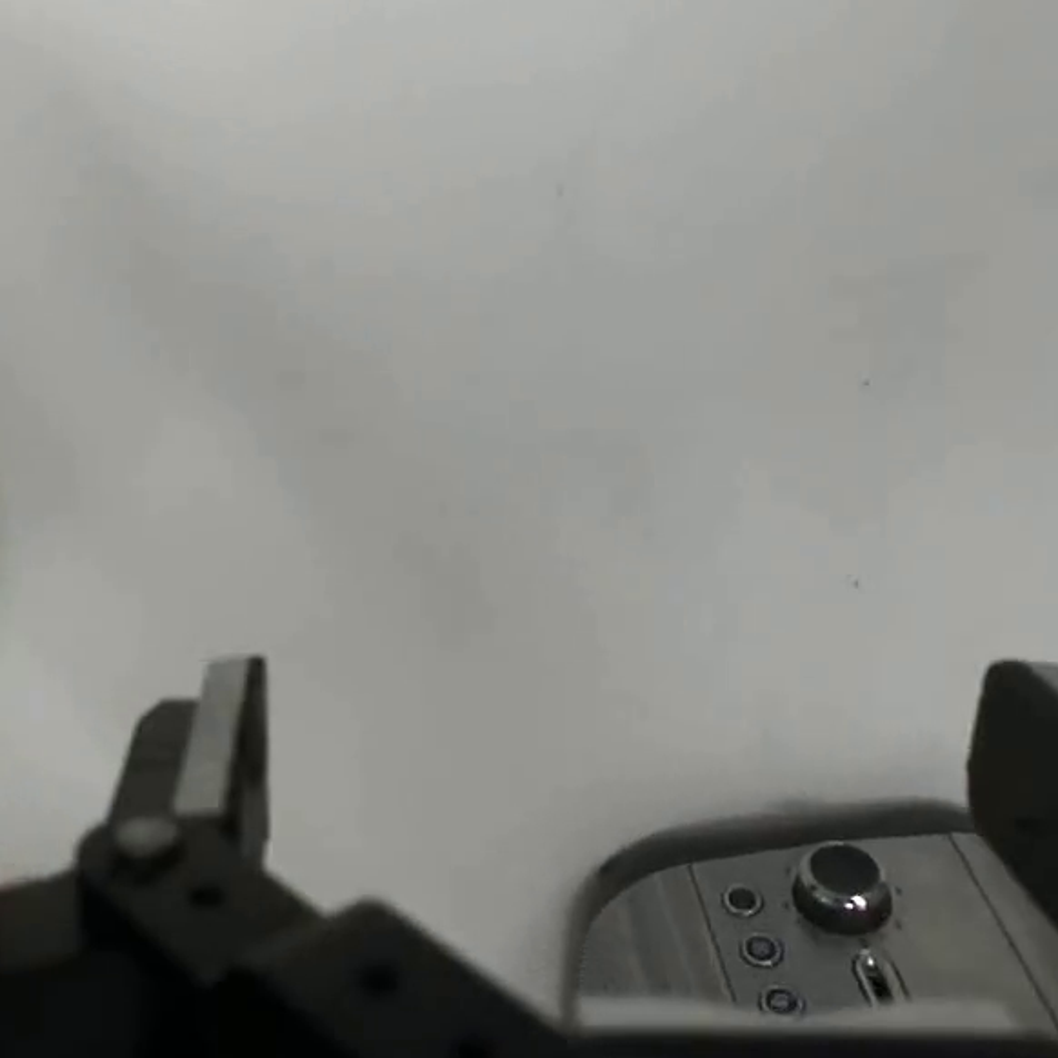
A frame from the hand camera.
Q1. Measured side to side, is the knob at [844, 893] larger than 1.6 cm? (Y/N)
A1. Y

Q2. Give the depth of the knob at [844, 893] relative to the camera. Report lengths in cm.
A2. about 39.4 cm

